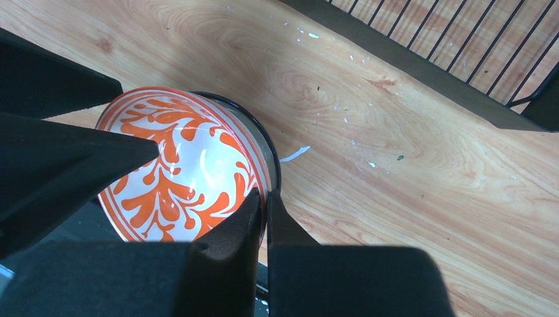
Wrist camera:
**Depth estimate for the point at (x=362, y=136), please. Answer in cm. Round it. Don't use digits.**
Twenty-five centimetres.

**Is the point at (x=22, y=142) set back farther from the camera than the point at (x=184, y=195)? Write 1 for yes and 0 for no.**
0

**Please determine how far apart the point at (x=82, y=100) and the point at (x=22, y=142) are. Answer in cm. Round it. Don't use digits.**
Eight centimetres.

**Based on this photo, what's the distance between the point at (x=258, y=224) and the point at (x=165, y=197), in cm? Round it. Don't use digits.**
Eleven centimetres.

**I need the depth offset of the point at (x=82, y=100) relative to the point at (x=277, y=226), please. Answer in cm. Round it. Don't use digits.**
Seven centimetres.

**What is the distance between the camera and the point at (x=165, y=197), in cm? Round it. Don't use digits.**
Nineteen centimetres.

**Looking at this photo, what's the depth of the point at (x=258, y=224), in cm? Round it. Don't use digits.**
Eleven centimetres.

